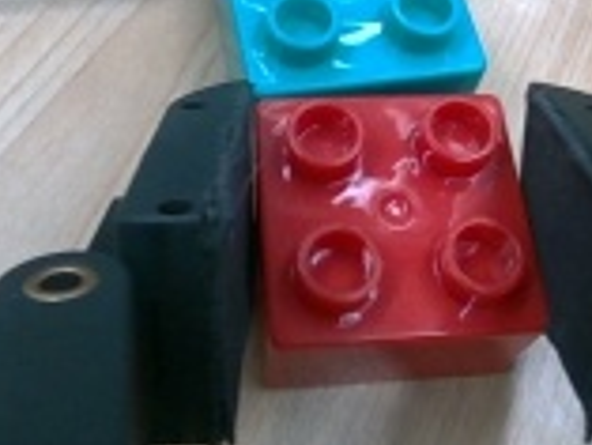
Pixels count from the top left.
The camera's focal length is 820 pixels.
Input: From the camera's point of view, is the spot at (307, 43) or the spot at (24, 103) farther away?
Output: Of the spot at (24, 103) and the spot at (307, 43), the one with the larger depth is the spot at (24, 103).
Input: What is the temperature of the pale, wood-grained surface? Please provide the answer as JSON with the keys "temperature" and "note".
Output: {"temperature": null, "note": "The temperature of the surface cannot be determined from the photo."}
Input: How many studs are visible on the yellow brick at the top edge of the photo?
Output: The brick at the top edge is cyan rather than yellow, and two of its studs are visible.
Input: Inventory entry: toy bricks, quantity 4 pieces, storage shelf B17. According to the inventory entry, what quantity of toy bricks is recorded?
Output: The inventory entry records a quantity of 4 pieces.
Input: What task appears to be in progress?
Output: Grasping a red toy brick
